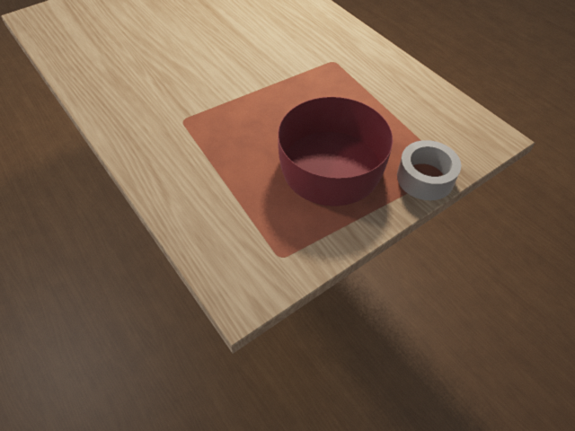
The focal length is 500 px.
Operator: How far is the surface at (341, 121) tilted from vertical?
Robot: ~7 degrees
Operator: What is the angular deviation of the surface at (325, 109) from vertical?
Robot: ~2 degrees
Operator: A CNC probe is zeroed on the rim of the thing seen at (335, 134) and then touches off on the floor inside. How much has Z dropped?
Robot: ~8 cm
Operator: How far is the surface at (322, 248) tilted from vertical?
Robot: ~90 degrees
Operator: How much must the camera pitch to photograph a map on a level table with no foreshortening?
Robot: ~36 degrees
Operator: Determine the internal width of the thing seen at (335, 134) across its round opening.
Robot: ~20 cm
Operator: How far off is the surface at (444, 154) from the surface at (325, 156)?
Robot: ~22 cm
